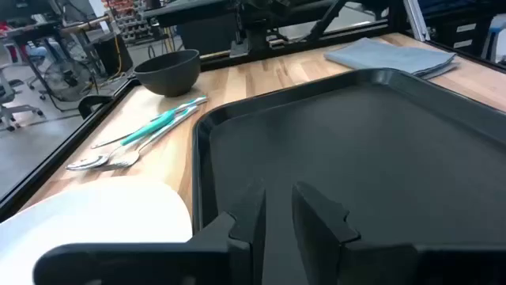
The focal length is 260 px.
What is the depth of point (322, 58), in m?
0.611
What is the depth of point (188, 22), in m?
0.987
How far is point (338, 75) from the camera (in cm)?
45.2
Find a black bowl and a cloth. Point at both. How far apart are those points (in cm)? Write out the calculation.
Black bowl: pixel (168, 74), depth ≈ 53.0 cm
Cloth: pixel (369, 54), depth ≈ 53.6 cm
Gap in the image plane ≈ 42.4 cm
Depth gap = 53.6 - 53.0 = 0.6 cm
Total distance = √(gap in the image plane² + depth gap²) = √(42.4² + 0.6²) = 42.4 cm
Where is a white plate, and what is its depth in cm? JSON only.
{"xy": [125, 209], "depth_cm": 31.7}
